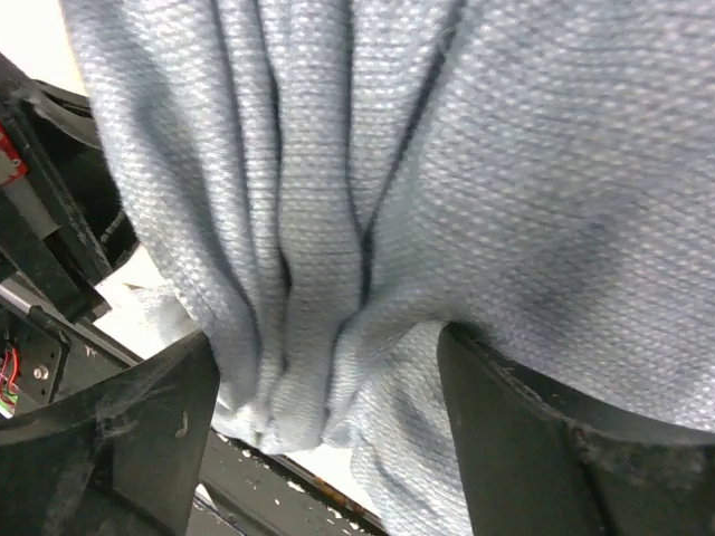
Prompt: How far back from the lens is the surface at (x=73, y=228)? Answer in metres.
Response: 0.160

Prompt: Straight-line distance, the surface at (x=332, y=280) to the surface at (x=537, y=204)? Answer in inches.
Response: 1.9

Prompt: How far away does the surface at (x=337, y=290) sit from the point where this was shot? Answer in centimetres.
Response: 11.8

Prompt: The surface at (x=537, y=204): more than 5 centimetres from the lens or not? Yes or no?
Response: yes

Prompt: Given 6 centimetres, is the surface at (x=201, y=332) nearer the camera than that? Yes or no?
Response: no

